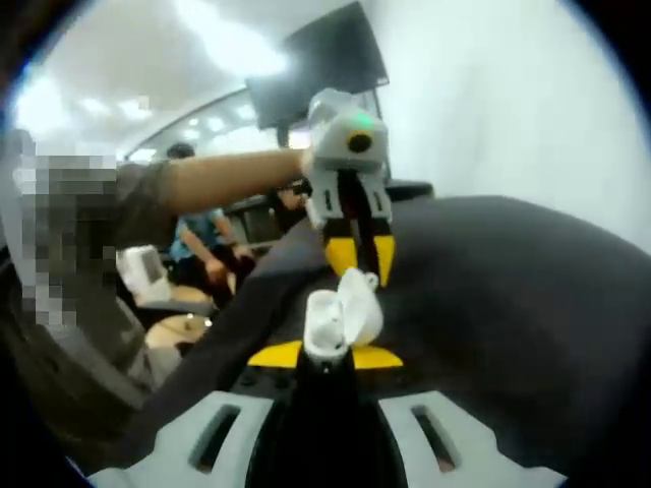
Q: Determine whether the white charging case at (341,312) is located at a distance greater than 50 mm from the camera.
A: yes
Q: What's the camera's distance to pixel (317,89), in mm?
A: approx. 625 mm
Q: Could you work out the distance between the white charging case at (341,312) and pixel (314,327), in mm?
A: approx. 18 mm
Q: How far apart are pixel (261,138) and pixel (426,360) in real space, point to point, in mm?
A: approx. 3097 mm
Q: Estimate the real-world distance between pixel (431,105) and pixel (392,352). I need it in mm.
A: approx. 1295 mm
Q: Compute the depth of pixel (346,114) in camera coordinates. I need it in mm.
A: approx. 170 mm
